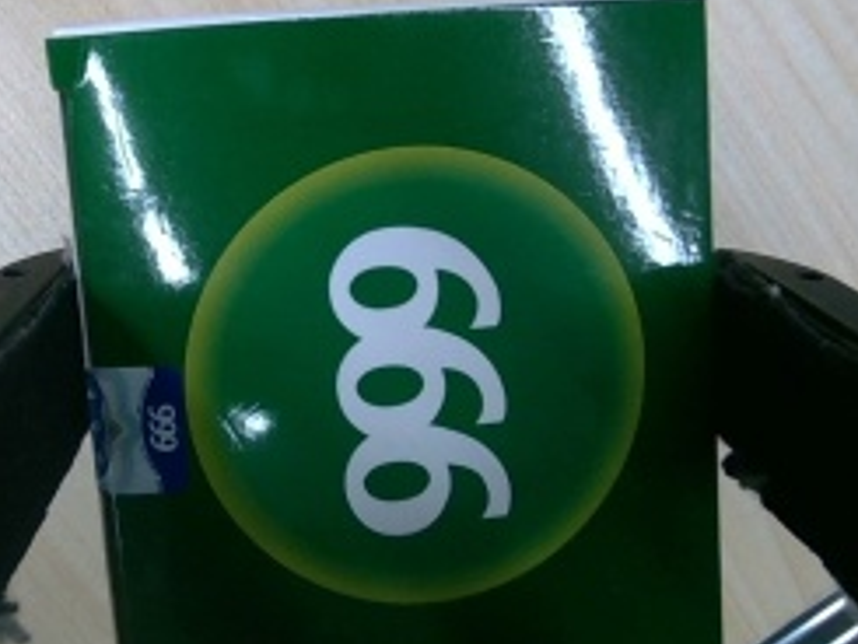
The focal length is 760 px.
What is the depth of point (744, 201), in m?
0.169
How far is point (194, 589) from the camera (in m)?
0.083
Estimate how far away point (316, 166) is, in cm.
7.9
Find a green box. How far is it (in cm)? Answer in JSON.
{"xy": [393, 190], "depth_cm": 7.9}
